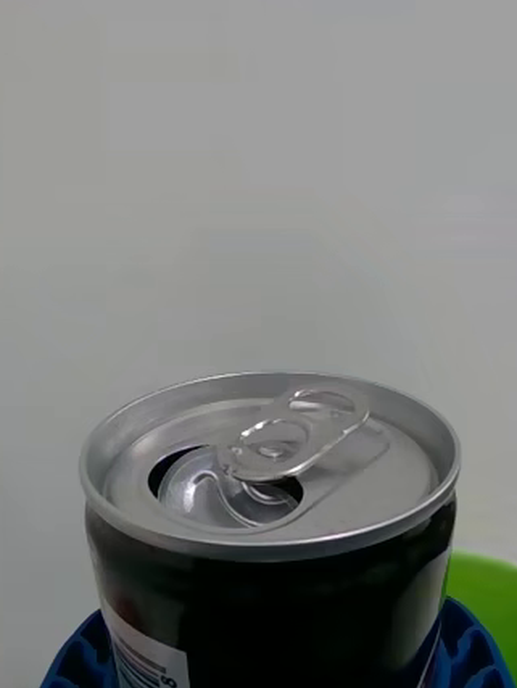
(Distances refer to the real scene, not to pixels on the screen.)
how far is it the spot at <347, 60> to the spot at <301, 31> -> around 3.3 cm
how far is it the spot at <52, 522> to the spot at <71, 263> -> around 12.2 cm
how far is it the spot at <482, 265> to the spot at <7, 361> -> around 33.6 cm
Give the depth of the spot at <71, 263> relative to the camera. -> around 28.4 cm
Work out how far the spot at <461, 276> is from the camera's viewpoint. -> around 45.1 cm
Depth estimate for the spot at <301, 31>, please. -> around 33.2 cm
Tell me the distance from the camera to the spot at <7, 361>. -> around 27.5 cm
